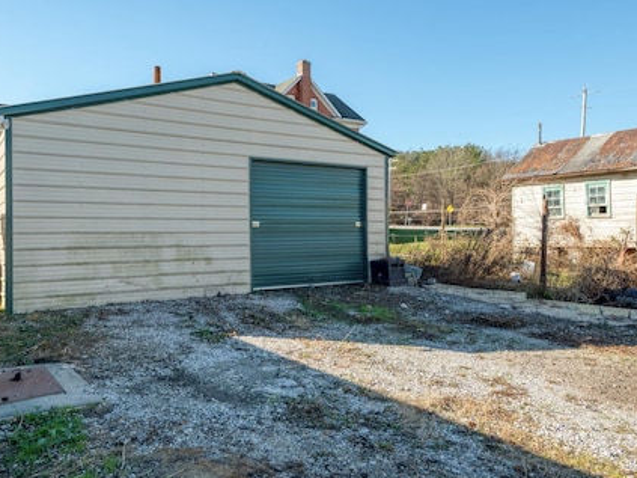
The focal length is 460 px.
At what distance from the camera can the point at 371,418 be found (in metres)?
3.15

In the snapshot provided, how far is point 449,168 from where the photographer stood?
33721 millimetres

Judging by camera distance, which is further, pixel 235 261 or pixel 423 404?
pixel 235 261

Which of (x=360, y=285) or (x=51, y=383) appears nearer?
(x=51, y=383)

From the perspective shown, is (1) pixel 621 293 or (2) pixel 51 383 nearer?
(2) pixel 51 383

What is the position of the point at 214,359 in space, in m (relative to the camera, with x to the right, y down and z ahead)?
(-1.02, 1.16, 4.33)

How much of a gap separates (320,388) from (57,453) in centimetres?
198

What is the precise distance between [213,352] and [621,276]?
764 centimetres

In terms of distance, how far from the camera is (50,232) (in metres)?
5.95

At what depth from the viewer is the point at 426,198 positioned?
3387 cm

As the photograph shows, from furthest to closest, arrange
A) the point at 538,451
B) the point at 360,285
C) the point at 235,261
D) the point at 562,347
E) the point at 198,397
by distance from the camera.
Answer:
1. the point at 360,285
2. the point at 235,261
3. the point at 562,347
4. the point at 198,397
5. the point at 538,451

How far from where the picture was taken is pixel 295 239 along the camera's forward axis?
8.63 meters

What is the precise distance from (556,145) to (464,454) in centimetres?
1834

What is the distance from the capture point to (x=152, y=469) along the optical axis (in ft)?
7.17

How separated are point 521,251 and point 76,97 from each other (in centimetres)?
1269

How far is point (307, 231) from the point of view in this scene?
28.7 ft

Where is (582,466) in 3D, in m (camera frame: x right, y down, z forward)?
(1.36, 1.20, 2.65)

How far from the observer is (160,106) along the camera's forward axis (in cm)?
700

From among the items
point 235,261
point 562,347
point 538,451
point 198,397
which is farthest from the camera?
point 235,261

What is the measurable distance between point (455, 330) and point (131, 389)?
4.16 meters

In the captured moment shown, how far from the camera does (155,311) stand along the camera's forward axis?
6254 millimetres

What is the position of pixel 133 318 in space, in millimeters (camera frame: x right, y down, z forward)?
(-2453, 1053, 5766)

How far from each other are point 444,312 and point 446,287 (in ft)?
9.48
